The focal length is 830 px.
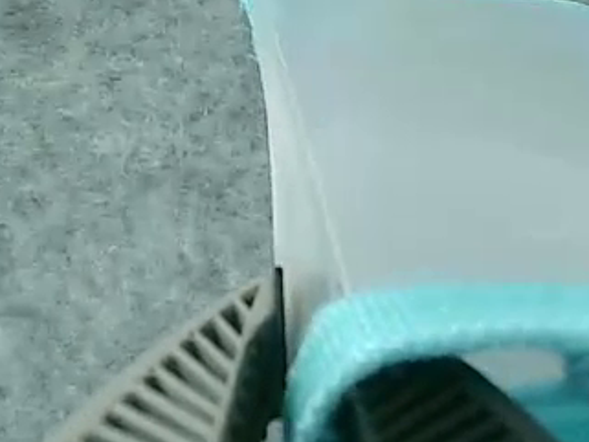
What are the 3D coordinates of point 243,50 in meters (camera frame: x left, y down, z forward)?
(0.017, -0.055, 0.271)

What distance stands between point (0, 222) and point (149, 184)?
4.2cm

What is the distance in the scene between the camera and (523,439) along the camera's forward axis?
8.9 cm

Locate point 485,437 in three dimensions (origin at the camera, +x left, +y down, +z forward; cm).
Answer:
(-2.1, 2.3, 9.0)

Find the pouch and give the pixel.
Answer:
(533, 153)

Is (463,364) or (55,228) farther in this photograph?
(55,228)

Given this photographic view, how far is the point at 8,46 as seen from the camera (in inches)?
10.17

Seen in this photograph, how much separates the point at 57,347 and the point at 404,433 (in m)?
0.166

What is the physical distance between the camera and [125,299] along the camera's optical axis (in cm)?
24.5

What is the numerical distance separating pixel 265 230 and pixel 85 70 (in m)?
0.074

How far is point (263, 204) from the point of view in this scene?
0.845ft

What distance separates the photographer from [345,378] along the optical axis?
100mm

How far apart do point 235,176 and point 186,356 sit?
15.7 centimetres

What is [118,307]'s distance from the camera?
244 mm

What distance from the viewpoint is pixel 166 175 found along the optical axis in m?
0.256

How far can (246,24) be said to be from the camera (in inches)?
10.76

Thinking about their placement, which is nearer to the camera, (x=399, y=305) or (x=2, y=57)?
(x=399, y=305)

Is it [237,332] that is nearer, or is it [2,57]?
[237,332]
